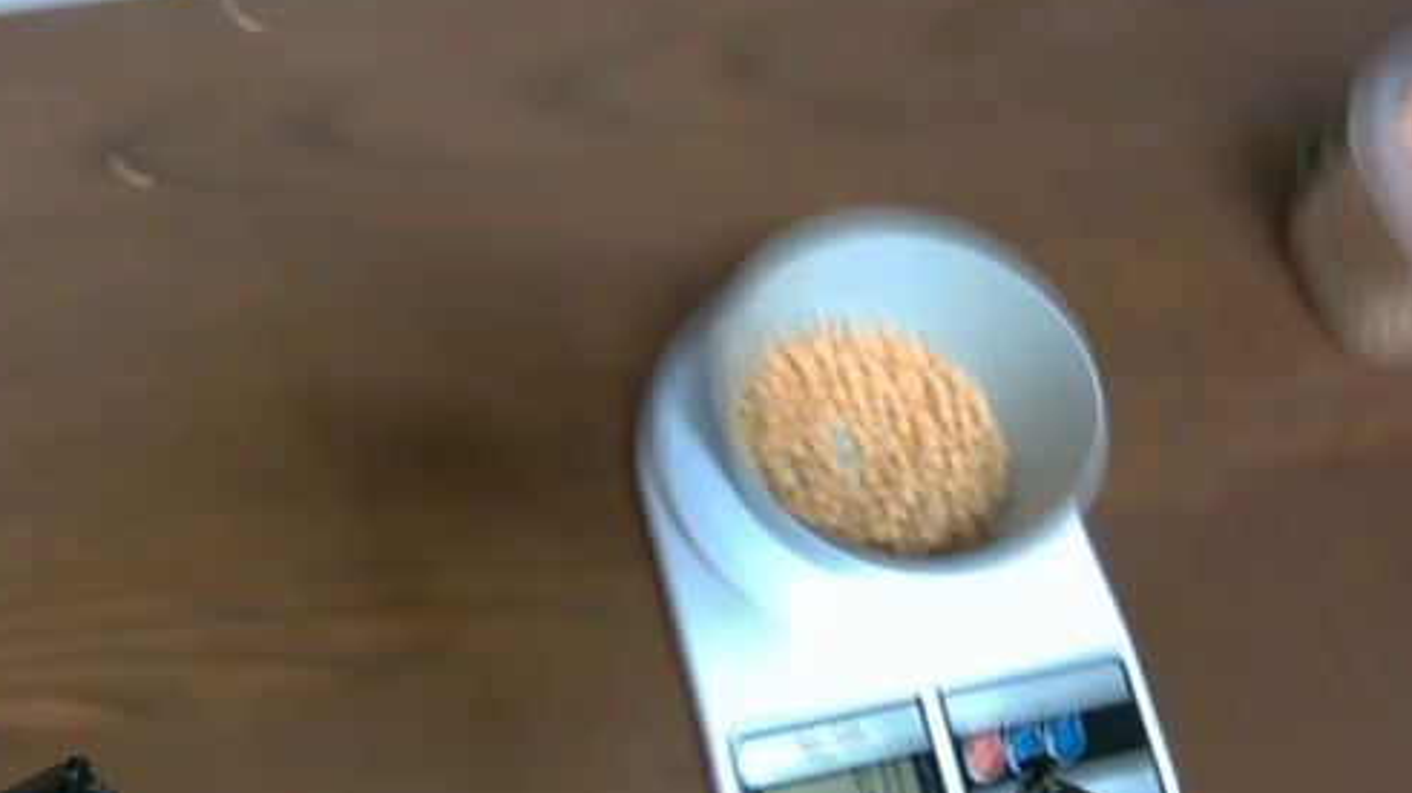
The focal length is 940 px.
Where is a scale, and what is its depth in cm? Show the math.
Position in the image: (895, 676)
Edges: (671, 607), (1085, 507)
Apparent size = √((1085 − 671)² + (607 − 507)²) = 426 px
True size ≈ 13.1 cm
Distance = focal length × true size / apparent size = 940 × 13.1 / 426 = 28.9 cm
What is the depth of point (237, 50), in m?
0.435
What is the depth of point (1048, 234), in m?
0.409
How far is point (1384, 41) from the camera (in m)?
0.455
